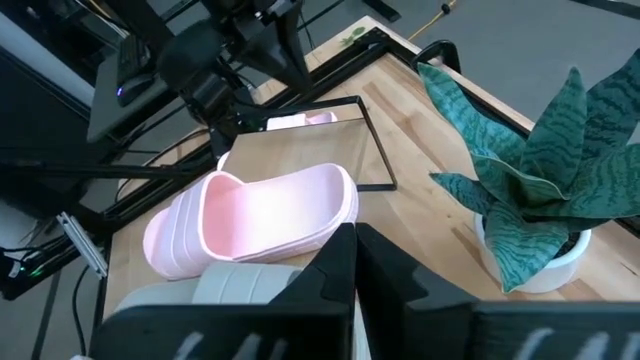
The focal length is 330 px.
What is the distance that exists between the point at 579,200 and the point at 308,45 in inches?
109.96

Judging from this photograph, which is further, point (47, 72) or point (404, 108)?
point (47, 72)

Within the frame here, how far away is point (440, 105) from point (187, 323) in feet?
0.825

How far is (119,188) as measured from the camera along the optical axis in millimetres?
800

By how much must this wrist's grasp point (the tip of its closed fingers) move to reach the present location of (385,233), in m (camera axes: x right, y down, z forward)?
(0.072, 0.055, 0.343)

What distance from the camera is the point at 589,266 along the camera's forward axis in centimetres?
33.4

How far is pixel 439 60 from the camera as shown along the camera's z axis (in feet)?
1.961

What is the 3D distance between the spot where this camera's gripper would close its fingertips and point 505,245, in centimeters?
14.0

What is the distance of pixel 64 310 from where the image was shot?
1962 millimetres

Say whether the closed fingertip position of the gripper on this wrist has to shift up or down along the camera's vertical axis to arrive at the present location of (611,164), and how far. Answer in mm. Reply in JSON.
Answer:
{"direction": "up", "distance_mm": 29}

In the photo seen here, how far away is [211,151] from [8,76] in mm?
2850

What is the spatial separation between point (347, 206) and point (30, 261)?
858 mm

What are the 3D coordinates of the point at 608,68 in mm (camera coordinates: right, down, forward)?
(1302, -517, 1482)

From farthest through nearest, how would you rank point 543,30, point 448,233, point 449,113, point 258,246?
1. point 543,30
2. point 448,233
3. point 258,246
4. point 449,113

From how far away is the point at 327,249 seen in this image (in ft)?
0.272

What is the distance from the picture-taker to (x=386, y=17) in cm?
252.2

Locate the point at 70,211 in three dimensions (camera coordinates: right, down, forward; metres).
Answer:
(-0.525, 0.063, 0.659)

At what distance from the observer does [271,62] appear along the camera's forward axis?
0.292 metres

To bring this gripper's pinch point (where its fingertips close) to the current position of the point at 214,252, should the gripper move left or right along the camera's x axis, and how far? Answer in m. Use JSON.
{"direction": "left", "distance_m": 0.110}

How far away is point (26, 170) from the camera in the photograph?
0.574 meters

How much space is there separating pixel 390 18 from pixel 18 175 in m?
2.510

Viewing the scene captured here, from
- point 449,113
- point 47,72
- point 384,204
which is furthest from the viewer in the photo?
point 47,72

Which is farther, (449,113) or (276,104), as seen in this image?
(276,104)

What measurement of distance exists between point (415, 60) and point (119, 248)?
2.337 feet

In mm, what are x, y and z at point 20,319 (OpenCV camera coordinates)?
(-1984, 900, 2087)

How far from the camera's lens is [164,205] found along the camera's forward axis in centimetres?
70.6
